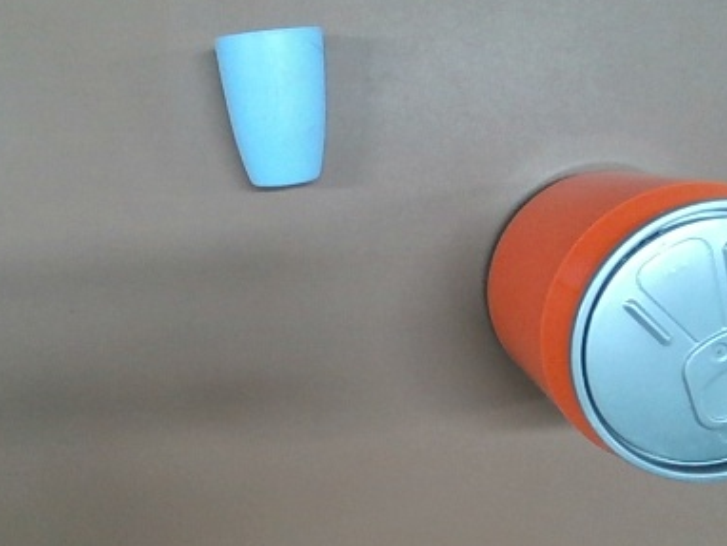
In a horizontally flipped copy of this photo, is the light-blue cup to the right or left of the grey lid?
right

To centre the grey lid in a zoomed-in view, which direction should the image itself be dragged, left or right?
left

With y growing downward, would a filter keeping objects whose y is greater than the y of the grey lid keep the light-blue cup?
no

